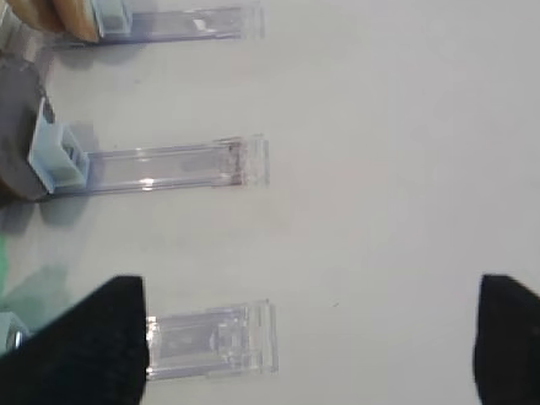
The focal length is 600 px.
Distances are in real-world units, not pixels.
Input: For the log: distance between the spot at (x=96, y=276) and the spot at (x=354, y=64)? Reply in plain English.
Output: The distance is about 24.3 centimetres.
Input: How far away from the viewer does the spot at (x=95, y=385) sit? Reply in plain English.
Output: Its depth is about 9.9 centimetres.
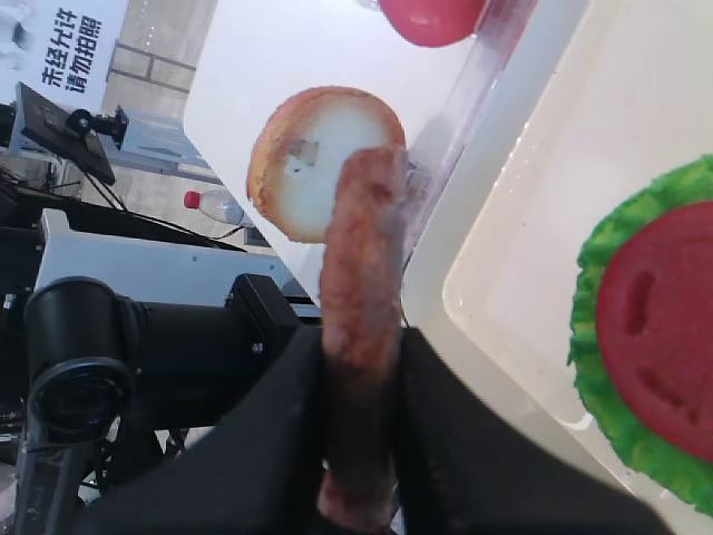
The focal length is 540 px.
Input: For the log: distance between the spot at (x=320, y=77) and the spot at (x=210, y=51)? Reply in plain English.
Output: The distance is about 26.4 centimetres.
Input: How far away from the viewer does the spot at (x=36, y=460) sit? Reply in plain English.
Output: Its depth is about 40.0 centimetres.
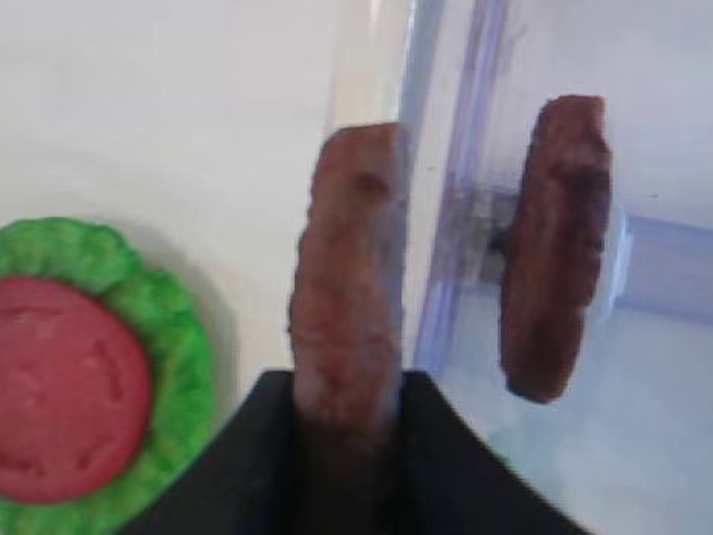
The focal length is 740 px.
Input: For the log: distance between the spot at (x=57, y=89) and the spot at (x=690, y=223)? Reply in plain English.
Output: The distance is about 24.0 centimetres.
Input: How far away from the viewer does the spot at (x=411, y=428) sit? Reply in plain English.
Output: Its depth is about 9.8 centimetres.
